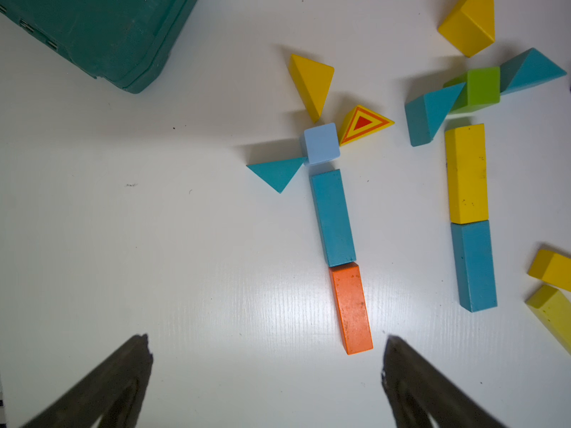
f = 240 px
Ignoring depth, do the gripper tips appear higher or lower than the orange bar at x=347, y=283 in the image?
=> lower
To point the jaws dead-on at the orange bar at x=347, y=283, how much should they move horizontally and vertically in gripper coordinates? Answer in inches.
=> right 3.3 in and down 3.3 in
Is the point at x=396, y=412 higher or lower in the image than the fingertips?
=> lower
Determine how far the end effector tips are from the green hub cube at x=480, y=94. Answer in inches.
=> 10.8 in
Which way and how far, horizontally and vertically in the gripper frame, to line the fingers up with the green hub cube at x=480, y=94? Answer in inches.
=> right 7.6 in and up 3.2 in
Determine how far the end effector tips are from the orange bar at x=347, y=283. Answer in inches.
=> 6.9 in
